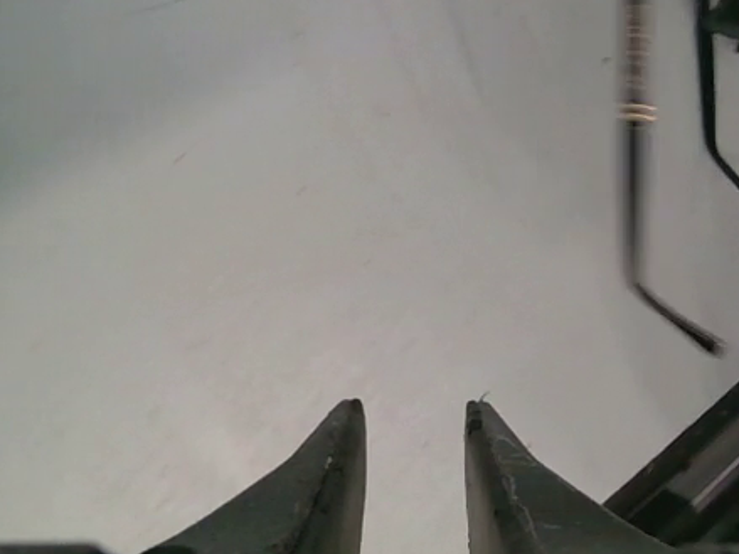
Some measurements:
the surface at (382,115) camera depth = 257mm.
the surface at (564,320) to the surface at (382,115) straight line = 119mm.
the surface at (475,290)/the surface at (49,277) farther from lens = The surface at (475,290).
